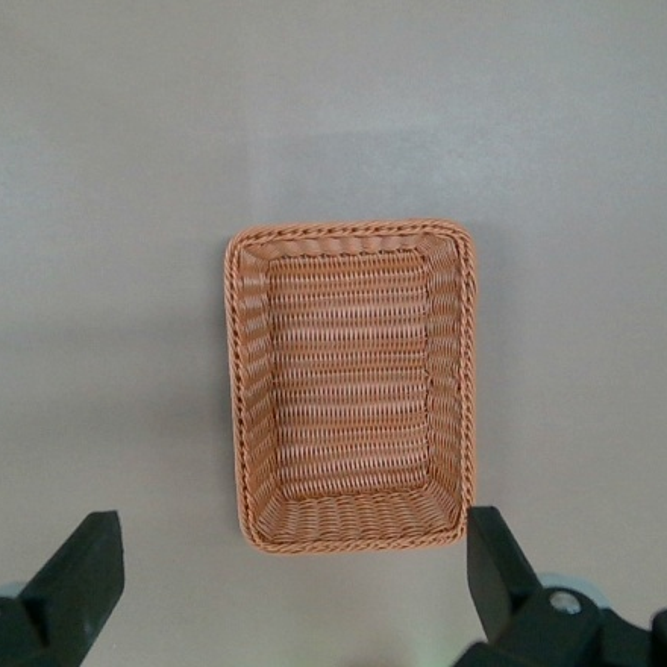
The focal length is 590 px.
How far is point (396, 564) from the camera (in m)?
0.677
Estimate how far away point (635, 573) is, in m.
0.681
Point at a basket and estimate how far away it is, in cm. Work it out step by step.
Pixel: (352, 314)
Edge pixels: (347, 223), (363, 549)
Apparent size = √((363 - 347)² + (549 - 223)²) = 326 px
Physical size ≈ 33.7 cm
Distance = focal length · physical size / apparent size = 590 · 33.7 / 326 = 61.0 cm
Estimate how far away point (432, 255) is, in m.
0.616
